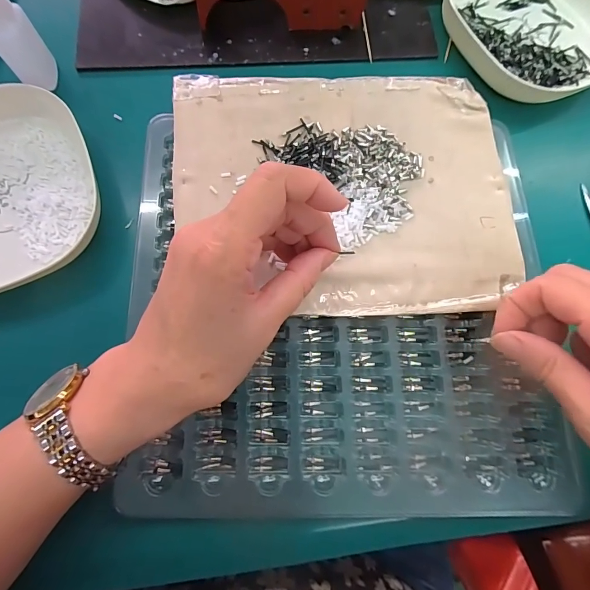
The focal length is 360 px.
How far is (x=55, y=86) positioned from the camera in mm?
243

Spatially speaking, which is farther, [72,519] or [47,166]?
[47,166]

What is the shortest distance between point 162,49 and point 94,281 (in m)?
0.20

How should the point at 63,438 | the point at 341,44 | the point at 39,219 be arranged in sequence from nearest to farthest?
the point at 63,438
the point at 39,219
the point at 341,44

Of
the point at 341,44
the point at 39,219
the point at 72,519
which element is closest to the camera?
the point at 72,519

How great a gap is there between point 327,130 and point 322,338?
14.5 cm

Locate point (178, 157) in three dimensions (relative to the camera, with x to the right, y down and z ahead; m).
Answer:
(-0.080, -0.095, 0.233)

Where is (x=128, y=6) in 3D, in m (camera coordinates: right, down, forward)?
(-0.138, -0.242, 0.264)

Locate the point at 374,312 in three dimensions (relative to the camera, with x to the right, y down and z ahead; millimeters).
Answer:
(49, 9, 234)

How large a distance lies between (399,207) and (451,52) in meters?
0.17

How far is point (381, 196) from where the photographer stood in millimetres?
242

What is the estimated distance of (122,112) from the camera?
25.5 cm

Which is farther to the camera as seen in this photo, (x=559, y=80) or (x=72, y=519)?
(x=559, y=80)

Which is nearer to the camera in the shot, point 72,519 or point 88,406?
point 88,406

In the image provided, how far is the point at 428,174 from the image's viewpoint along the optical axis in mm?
252

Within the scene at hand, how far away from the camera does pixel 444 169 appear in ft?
0.84

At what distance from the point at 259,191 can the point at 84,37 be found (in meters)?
0.25

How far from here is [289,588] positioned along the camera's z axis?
0.983ft

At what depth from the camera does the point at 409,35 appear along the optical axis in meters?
0.29

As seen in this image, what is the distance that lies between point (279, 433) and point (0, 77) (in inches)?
13.67

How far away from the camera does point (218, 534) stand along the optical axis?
9.08 inches

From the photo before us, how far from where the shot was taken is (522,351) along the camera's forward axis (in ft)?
0.70

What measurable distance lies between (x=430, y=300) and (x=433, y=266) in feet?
0.07
